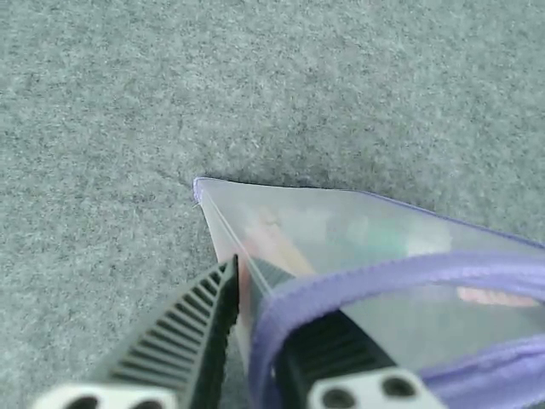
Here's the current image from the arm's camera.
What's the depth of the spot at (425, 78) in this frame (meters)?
0.355
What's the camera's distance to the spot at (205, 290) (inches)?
4.5
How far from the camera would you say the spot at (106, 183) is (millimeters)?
277
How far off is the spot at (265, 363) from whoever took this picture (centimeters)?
9.9
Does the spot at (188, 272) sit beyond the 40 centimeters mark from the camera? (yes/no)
no
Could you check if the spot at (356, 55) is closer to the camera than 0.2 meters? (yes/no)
no
